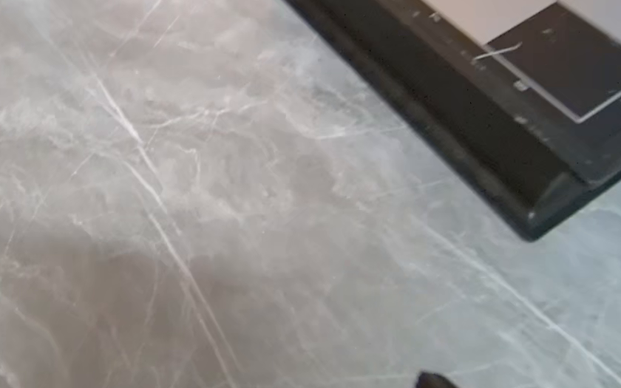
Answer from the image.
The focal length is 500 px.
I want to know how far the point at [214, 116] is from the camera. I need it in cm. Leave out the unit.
20.4
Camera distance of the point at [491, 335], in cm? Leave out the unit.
18.0
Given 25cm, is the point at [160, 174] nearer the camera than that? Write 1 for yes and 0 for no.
1
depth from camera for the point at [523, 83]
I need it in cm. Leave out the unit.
17.9
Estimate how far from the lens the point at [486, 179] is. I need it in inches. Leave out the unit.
7.9
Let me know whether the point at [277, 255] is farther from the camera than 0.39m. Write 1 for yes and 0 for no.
0
